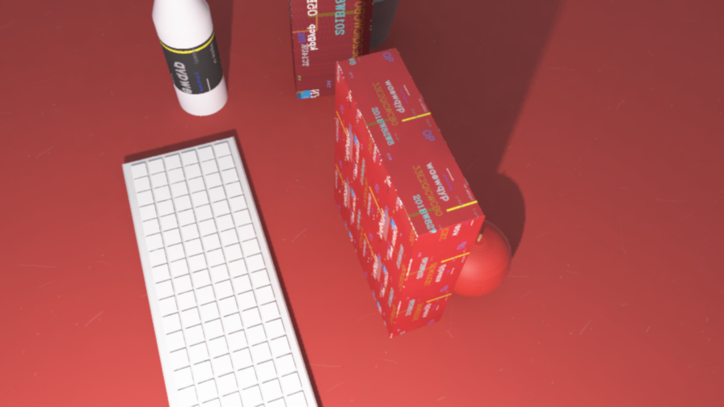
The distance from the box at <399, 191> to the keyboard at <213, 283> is 27.2 cm.
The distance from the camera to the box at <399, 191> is 46.6 cm.
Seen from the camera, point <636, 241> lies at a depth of 71.1 cm.
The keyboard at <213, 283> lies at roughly 64.8 cm from the camera.
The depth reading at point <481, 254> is 61.1 cm.
